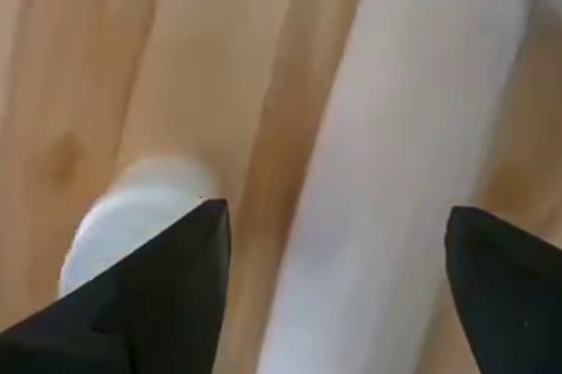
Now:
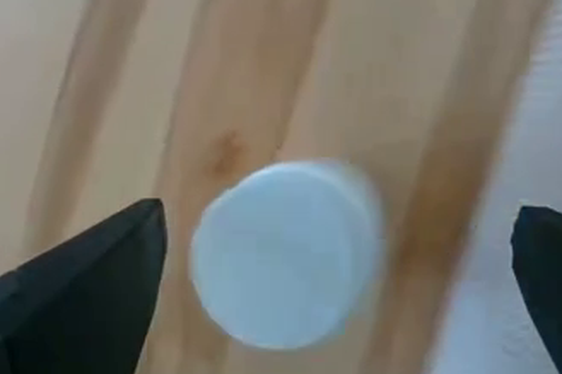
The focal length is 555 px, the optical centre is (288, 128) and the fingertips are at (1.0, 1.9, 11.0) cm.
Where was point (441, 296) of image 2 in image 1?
[277, 264]
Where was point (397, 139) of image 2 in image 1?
[229, 129]
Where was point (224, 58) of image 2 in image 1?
[54, 62]
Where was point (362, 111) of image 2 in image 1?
[196, 107]
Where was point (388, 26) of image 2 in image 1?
[214, 29]
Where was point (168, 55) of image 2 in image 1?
out of view
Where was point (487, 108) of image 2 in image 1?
[307, 101]
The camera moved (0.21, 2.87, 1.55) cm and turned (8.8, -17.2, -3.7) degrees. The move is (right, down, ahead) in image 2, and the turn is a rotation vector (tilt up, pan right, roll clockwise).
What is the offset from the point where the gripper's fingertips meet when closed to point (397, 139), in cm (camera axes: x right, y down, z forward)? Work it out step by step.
Same point in image 1: (229, 129)
Lens distortion: small
Without the rotation = (229, 129) rotated by (-8.8, 17.2, 3.7) degrees = (395, 218)
Disparity in y = 218 - 139 = 79 px
Pixels from centre = 218 - 128 = 90 px
Depth = (focal length × move down - pixels from centre × move ahead) / disparity = (555 × 2.87 - 90 × 1.55) / 79 = (1592.85 - 139.5) / 79 = 1453.35 / 79 = 18.4 cm
Right of the camera = (x - centre x) × depth / focal length = (397 - 288) × 18.4 / 555 = 3.6 cm
Down from the camera = (y - centre y) × depth / focal length = (139 - 128) × 18.4 / 555 = 0.4 cm
From the fingertips = (right, down, depth) - fingertips = (3.6, 0.4, 18.4) - (1.0, 1.9, 11.0) = (2.6, -1.5, 7.4) cm
Between the fingers? no
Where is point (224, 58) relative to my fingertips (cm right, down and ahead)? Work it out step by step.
Same point in image 1: (54, 62)
Lens distortion: small
Without the rotation = (54, 62) rotated by (-8.8, 17.2, 3.7) degrees = (236, 141)
Disparity in y = 141 - 58 = 83 px
Pixels from centre = 141 - 128 = 13 px
Depth = (focal length × move down - pixels from centre × move ahead) / disparity = (555 × 2.87 - 13 × 1.55) / 83 = (1592.85 - 20.15) / 83 = 1572.7 / 83 = 18.9 cm
Right of the camera = (x - centre x) × depth / focal length = (224 - 288) × 18.9 / 555 = -2.2 cm
Down from the camera = (y - centre y) × depth / focal length = (58 - 128) × 18.9 / 555 = -2.4 cm
From the fingertips = (right, down, depth) - fingertips = (-2.2, -2.4, 18.9) - (1.0, 1.9, 11.0) = (-3.2, -4.3, 7.9) cm
Between the fingers? no
